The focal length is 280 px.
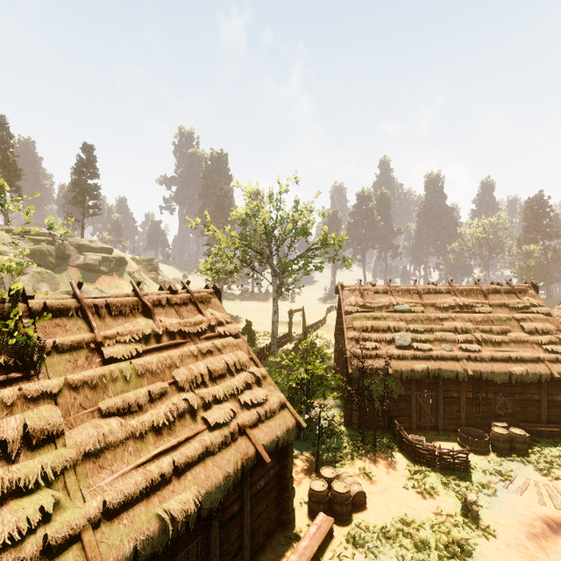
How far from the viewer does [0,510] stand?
14.8ft

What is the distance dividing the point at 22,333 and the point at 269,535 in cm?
928

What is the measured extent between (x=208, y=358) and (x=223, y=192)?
71.1 metres

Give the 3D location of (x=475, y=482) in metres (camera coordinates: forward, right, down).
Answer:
(11.51, 8.00, 8.29)

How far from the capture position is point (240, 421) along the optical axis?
8.11 metres

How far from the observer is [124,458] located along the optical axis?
6023 millimetres

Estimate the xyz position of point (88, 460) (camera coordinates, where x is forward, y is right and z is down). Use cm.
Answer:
(562, -386, 361)

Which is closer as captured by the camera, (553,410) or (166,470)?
(166,470)

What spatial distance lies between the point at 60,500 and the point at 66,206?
8507 cm

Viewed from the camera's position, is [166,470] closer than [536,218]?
Yes

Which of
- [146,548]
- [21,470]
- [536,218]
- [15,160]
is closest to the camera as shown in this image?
[21,470]

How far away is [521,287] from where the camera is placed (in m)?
18.2

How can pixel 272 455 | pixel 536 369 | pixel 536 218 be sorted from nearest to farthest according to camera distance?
pixel 272 455, pixel 536 369, pixel 536 218

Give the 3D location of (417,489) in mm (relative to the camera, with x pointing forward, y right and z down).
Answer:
(10875, 5319, 8105)

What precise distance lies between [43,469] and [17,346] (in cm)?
269

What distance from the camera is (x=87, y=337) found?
23.9 ft

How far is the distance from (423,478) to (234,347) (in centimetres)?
943

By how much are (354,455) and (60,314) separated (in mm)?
13149

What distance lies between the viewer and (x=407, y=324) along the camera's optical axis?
17.0 m

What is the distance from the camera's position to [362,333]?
16688 mm

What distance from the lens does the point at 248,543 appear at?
26.4 ft

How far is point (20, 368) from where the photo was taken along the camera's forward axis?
609 centimetres

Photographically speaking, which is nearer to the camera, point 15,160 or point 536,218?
point 15,160
